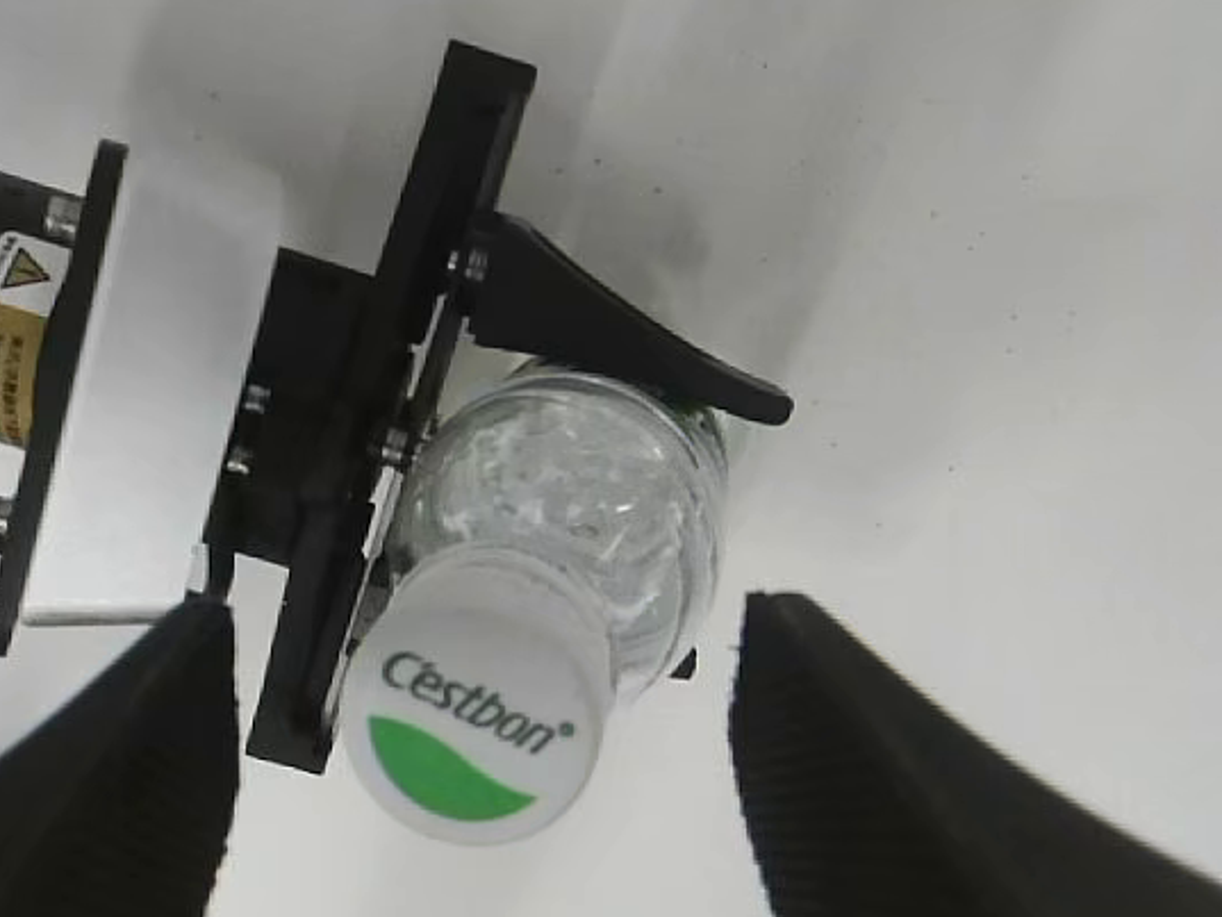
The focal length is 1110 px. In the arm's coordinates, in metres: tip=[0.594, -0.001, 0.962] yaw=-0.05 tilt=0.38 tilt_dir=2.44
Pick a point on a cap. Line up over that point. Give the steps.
Cap: pixel (474, 724)
Where the gripper would land: (493, 673)
Error right in the image ≈ -0.002 m
Error up in the image ≈ -0.006 m
Image right, in the arm's axes = (cos(yaw), sin(yaw)) = (cos(-0.05), sin(-0.05)) = (0.999, -0.050)
Image up, in the arm's axes = (-sin(yaw), cos(yaw)) = (0.050, 0.999)
Move = error right × image right + error up × image up = -0.002 × (0.999, -0.050) + (-0.006) × (0.050, 0.999) = (-0.002, -0.006) m
New position = tip + move = (0.594, -0.001) + (-0.002, -0.006) = (0.592, -0.007) m
Length of the move = √((-0.002)² + (-0.006)²) = 0.006 m
Lined up before the move (within 0.02 m)? 0.006 < 0.02, so yes
